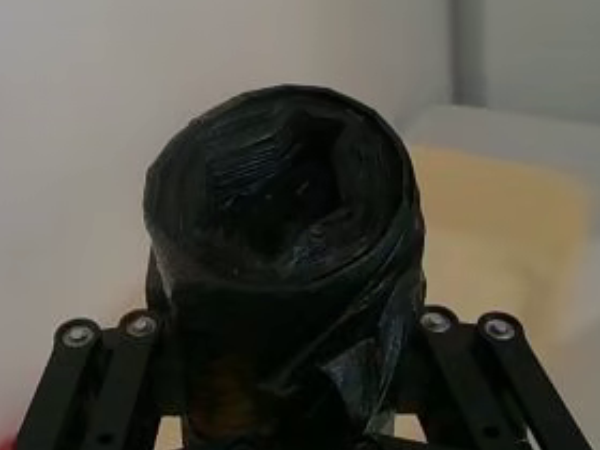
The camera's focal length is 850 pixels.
How far off is the point at 163,1 from whoever took this picture?
A. 138 centimeters
B. 220 centimeters
C. 54 centimeters
D. 87 centimeters
C.
What distance is the garbage bag at 286,202 from the camera at?
A. 9 centimeters
B. 5 centimeters
C. 15 centimeters
C.
Please tell me the depth of the point at 350,354 as seen from the camera.
A. 14 centimeters
B. 8 centimeters
C. 5 centimeters
D. 26 centimeters
A.
Distance from camera: which is greater, the point at 313,121 or the point at 110,82?
A. the point at 110,82
B. the point at 313,121
A.
Camera distance of the point at 88,1?
A. 10 centimeters
B. 48 centimeters
C. 22 centimeters
B.
What's the camera depth reading for the point at 256,35?
A. 65 centimeters
B. 30 centimeters
A.
What's the range from the camera to the point at 223,241?
A. 14 centimeters
B. 52 centimeters
C. 22 centimeters
D. 34 centimeters
A.
Between the garbage bag at 286,202 and the point at 256,35, what's the distance?
A. 52 centimeters
B. 171 centimeters
C. 94 centimeters
D. 311 centimeters
A.
